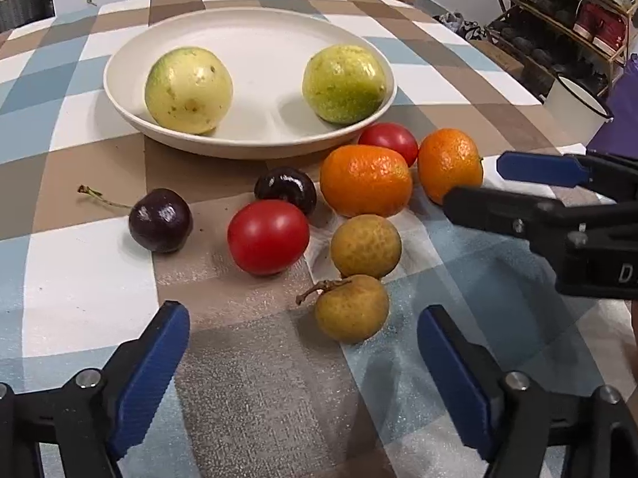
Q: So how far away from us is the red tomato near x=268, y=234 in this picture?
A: about 5.9 inches
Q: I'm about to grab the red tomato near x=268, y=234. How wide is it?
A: about 1.4 inches
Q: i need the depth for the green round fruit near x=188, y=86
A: about 7.2 inches
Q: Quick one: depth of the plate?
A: about 12.2 inches
